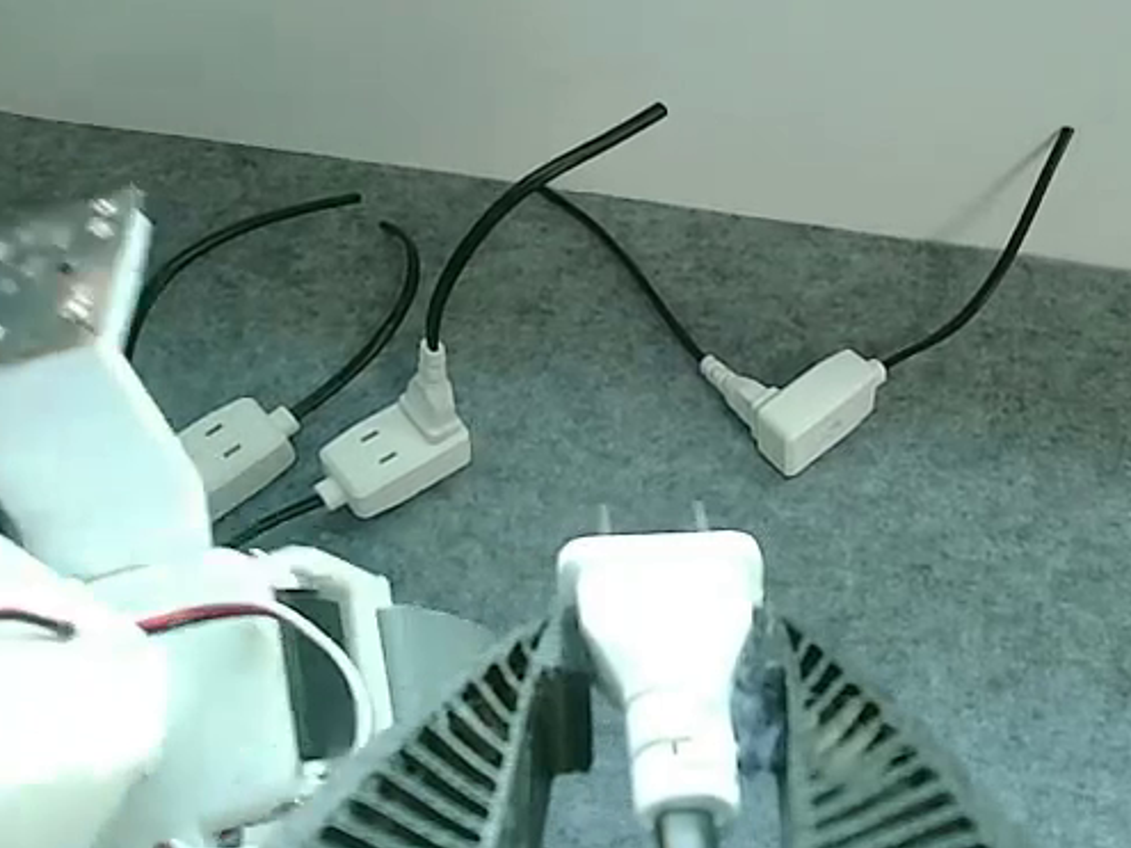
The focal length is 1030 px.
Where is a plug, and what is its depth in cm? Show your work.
Location: (238, 444)
Opposite edges: (219, 409), (264, 487)
Span in the image = sqrt((264 - 219)^2 + (487 - 409)^2) = 90 px
Real span: about 3.2 cm
Distance = focal length * real span / span in the image = 1030 * 3.2 / 90 = 36.6 cm
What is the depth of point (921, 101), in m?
0.401
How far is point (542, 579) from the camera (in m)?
0.379
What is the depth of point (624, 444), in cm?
40.9
